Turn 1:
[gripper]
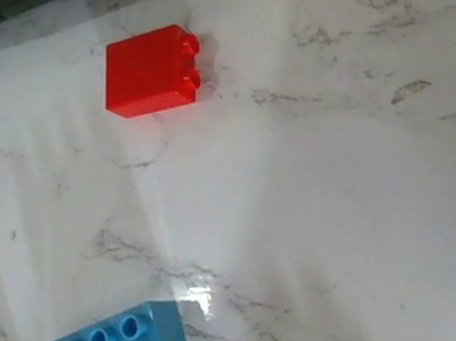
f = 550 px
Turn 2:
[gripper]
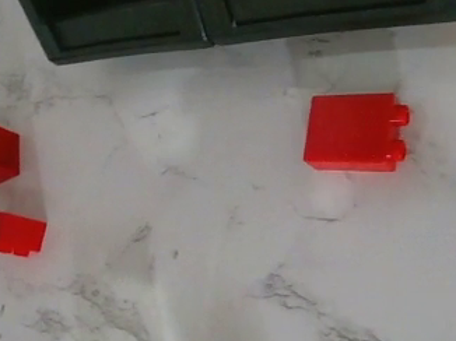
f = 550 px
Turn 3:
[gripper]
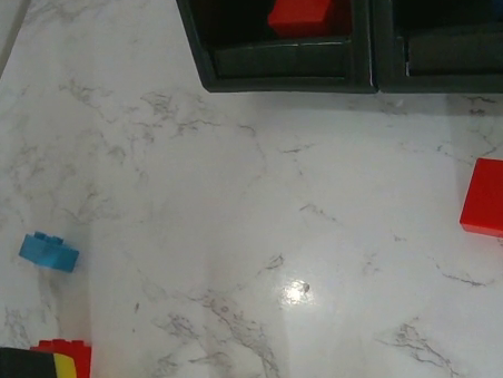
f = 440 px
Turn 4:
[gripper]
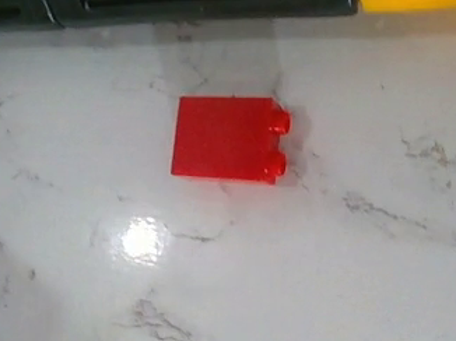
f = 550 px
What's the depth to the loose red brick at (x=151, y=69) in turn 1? About 0.236 m
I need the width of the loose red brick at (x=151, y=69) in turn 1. About 0.042 m
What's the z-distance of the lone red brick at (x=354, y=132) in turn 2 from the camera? About 0.240 m
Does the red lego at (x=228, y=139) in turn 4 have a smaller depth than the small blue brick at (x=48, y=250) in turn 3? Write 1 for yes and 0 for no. 1
